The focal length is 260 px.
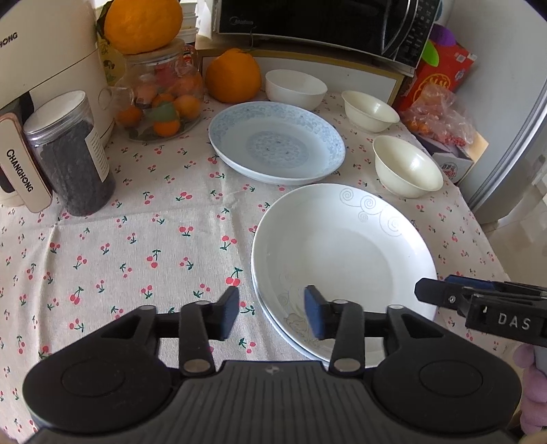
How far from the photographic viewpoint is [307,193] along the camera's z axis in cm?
22.6

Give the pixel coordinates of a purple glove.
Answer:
(531,386)

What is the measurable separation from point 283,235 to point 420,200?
0.228 metres

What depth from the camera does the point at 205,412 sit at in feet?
0.140

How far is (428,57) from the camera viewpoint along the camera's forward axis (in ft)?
1.409

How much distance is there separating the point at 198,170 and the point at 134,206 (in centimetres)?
8.3

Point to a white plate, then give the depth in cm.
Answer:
(342,252), 22.4 cm

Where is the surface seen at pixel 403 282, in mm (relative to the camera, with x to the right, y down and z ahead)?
(119, 45, 203)

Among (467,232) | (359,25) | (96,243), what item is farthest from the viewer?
(359,25)

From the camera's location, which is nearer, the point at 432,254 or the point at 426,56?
the point at 432,254

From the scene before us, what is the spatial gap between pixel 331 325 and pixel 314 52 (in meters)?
0.528

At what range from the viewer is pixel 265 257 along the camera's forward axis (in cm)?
18.8

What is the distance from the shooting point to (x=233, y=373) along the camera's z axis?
56mm

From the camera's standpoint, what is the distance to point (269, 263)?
19.0 cm

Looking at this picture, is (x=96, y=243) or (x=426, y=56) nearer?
(x=96, y=243)

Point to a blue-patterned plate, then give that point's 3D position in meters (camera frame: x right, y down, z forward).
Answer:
(277, 147), at (0.008, -0.110, 0.317)

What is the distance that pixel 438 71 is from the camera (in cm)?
51.7

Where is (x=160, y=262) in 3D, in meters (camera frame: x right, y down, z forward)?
(-0.097, 0.027, 0.207)

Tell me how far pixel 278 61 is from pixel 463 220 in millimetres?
435

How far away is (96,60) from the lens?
19.2cm
